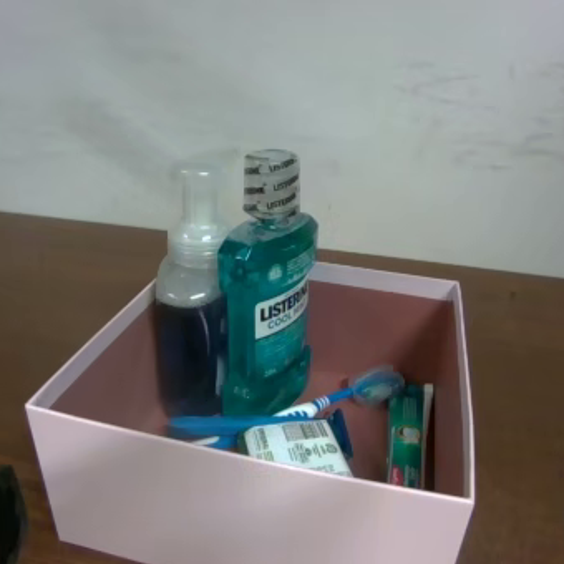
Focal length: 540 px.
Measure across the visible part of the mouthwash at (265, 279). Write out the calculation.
Actual size ~ 16.5 cm
Opposite edges: (257, 414), (273, 150)
Apparent size = sqrt((273 - 257)**2 + (414 - 150)**2) = 264 px
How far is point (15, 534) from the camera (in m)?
0.095
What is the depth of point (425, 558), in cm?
21.7
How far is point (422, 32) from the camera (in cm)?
51.2
